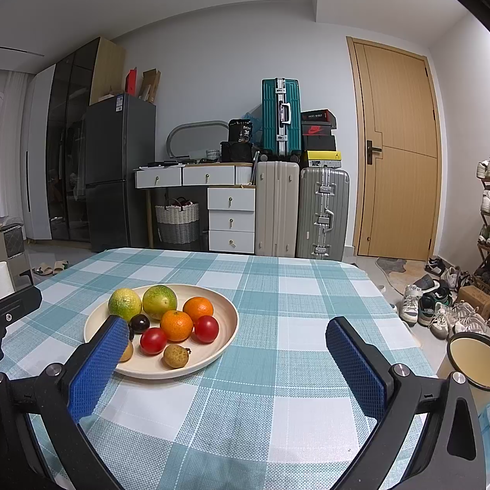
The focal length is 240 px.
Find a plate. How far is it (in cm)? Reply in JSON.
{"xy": [141, 366], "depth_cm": 22.6}
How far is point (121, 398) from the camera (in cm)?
18.1
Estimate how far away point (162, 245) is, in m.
1.902
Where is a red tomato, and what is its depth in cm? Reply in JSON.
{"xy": [206, 327], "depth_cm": 26.2}
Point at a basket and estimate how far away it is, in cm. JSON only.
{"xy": [178, 222], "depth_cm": 175.0}
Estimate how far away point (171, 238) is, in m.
1.807
